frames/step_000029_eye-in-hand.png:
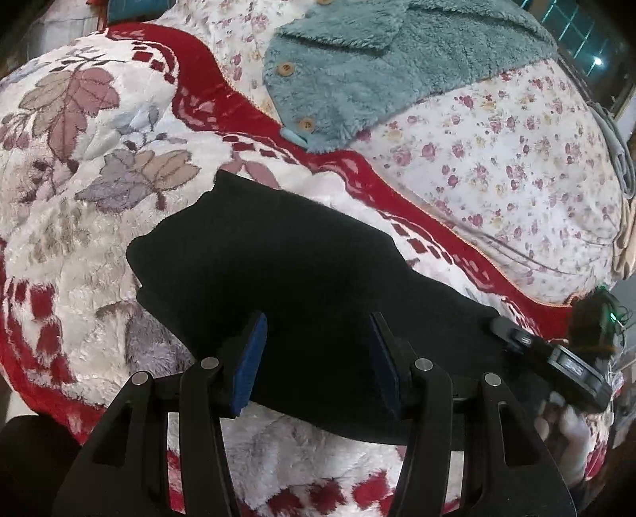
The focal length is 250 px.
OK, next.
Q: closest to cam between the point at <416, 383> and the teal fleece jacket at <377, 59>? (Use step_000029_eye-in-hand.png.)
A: The nearer one is the point at <416, 383>.
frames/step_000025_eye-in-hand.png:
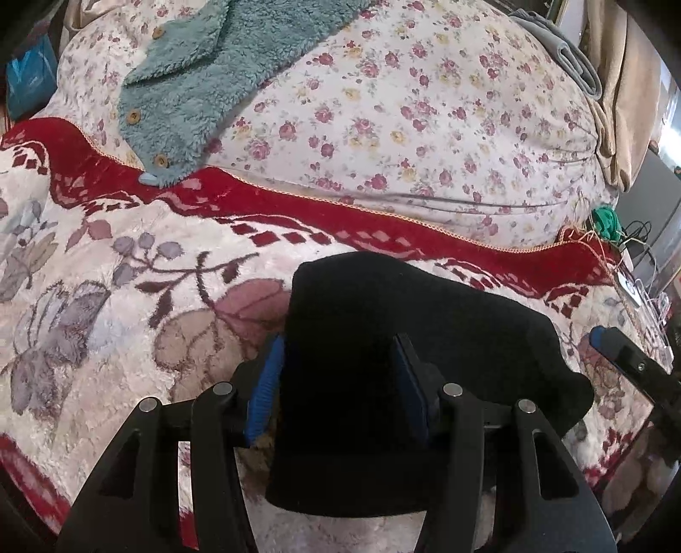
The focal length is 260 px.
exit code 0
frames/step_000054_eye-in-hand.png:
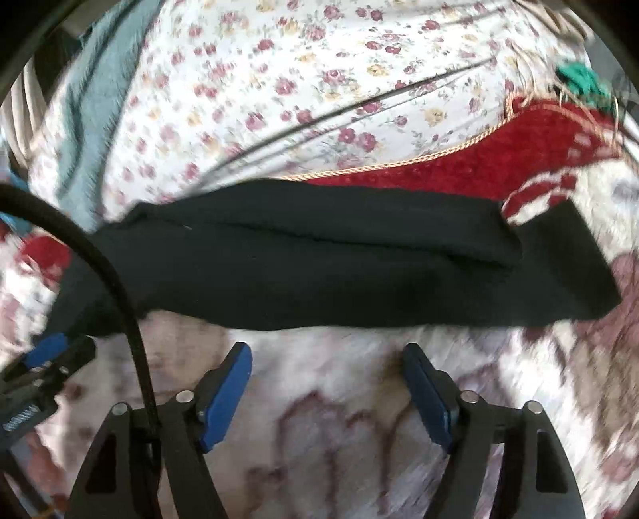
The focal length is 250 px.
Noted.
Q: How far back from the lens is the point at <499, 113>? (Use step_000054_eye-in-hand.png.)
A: The point at <499, 113> sits about 20.5 cm away.
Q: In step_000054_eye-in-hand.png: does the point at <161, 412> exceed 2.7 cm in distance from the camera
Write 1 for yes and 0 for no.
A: 1
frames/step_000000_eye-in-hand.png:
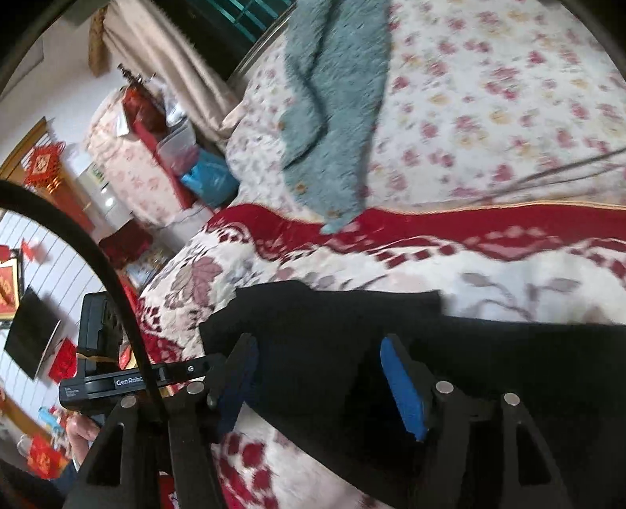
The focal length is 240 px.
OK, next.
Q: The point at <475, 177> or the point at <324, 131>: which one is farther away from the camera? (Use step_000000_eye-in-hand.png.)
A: The point at <324, 131> is more distant.
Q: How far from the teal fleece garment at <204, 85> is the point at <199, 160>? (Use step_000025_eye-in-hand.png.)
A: Roughly 12.3 cm.
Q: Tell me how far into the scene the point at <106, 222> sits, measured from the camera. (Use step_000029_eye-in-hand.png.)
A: The camera is 14.2 cm from the point at <106, 222>.
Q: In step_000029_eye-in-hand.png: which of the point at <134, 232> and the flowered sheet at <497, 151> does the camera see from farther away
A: The farther one is the flowered sheet at <497, 151>.
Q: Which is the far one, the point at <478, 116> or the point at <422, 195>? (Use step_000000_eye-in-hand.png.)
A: I'd go with the point at <422, 195>.
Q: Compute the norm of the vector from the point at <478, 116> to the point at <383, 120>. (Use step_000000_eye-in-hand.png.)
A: About 17.2 cm apart.
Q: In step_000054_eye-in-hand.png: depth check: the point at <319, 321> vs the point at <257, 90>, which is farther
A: Looks like the point at <257, 90>.
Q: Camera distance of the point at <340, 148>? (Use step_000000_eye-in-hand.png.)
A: Somewhere near 42.7 cm.
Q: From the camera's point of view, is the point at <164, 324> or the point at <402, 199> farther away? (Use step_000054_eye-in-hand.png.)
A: The point at <402, 199> is more distant.
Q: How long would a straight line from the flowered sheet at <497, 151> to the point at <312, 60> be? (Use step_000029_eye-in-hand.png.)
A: ~37.7 cm
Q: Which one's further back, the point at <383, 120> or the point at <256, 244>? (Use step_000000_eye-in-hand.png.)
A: That would be the point at <256, 244>.
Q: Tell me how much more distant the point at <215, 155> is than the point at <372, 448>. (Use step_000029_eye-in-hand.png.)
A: I'd say 11.1 cm.
